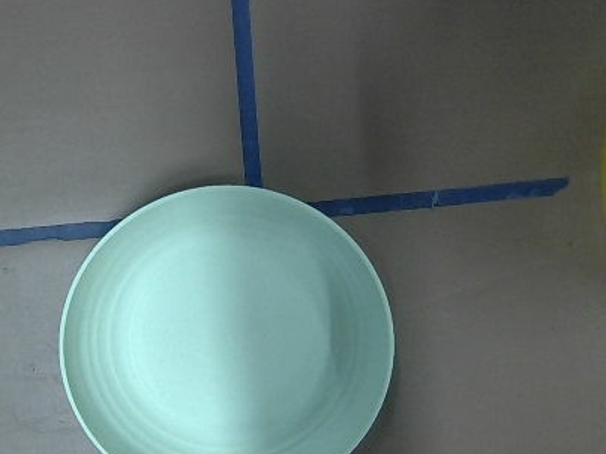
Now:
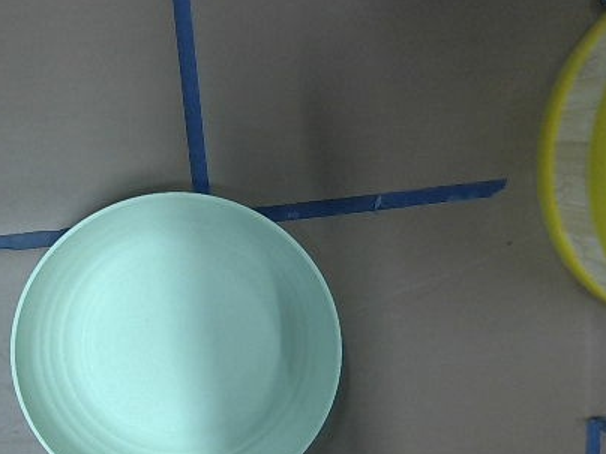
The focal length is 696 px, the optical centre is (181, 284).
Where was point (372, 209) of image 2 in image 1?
[429, 205]
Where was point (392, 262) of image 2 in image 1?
[447, 261]
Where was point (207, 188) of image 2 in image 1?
[260, 181]
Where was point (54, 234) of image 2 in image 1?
[104, 225]
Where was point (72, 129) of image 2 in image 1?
[125, 120]
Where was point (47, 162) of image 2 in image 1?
[99, 153]
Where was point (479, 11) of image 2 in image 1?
[546, 3]
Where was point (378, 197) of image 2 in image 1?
[435, 193]
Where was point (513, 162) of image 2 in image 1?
[577, 160]
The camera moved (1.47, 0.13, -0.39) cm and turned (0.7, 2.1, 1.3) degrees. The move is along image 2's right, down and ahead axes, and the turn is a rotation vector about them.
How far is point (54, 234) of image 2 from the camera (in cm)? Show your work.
In image 1: (104, 225)
Lens distortion: small
Corrected for the turn = (104, 225) rotated by (-0.7, -2.1, -1.3) degrees = (77, 235)
Shift in x = 77 - 54 = 23 px
Pixels from centre = 77 - 181 = -104 px
Depth = (focal length * move right - pixels from centre * move ahead) / shift = (696 * 1.47 - (-104) * (-0.39)) / 23 = (1023.12 - 40.56) / 23 = 982.56 / 23 = 42.7 cm
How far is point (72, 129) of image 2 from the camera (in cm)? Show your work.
In image 1: (125, 120)
Lens distortion: small
Corrected for the turn = (125, 120) rotated by (-0.7, -2.1, -1.3) degrees = (96, 130)
Shift in x = 96 - 72 = 24 px
Pixels from centre = 96 - 181 = -85 px
Depth = (focal length * move right - pixels from centre * move ahead) / shift = (696 * 1.47 - (-85) * (-0.39)) / 24 = (1023.12 - 33.15) / 24 = 989.97 / 24 = 41.2 cm
